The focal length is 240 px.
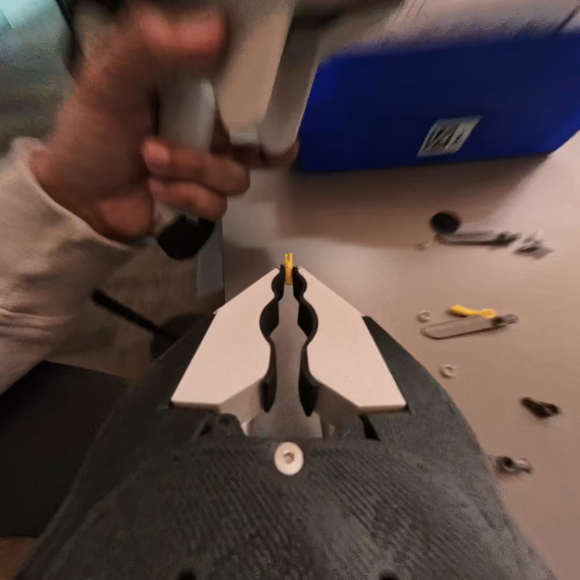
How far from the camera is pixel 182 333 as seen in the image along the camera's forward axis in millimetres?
903

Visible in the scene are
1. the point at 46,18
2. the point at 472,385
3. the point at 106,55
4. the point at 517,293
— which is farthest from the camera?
the point at 46,18

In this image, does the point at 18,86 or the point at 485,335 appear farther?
the point at 18,86

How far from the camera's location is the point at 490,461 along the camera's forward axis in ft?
0.465

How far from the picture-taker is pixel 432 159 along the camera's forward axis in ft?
0.823

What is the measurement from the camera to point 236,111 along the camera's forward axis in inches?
4.11

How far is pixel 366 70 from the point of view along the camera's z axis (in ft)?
0.566

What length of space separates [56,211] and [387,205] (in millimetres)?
247

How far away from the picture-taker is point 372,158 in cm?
24.5

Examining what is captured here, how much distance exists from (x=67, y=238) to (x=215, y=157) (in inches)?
3.68

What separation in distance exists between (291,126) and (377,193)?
0.491 feet

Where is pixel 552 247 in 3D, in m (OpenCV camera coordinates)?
(0.223, -0.036, 0.207)

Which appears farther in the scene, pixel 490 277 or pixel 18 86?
pixel 18 86

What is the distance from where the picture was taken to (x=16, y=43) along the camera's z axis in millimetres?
2275

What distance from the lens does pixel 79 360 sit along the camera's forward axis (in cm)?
91.2

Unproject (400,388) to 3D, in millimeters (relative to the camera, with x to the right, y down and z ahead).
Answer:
(31, 28, 68)

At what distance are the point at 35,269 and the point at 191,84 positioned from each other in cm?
12.9

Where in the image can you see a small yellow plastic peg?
(288, 269)
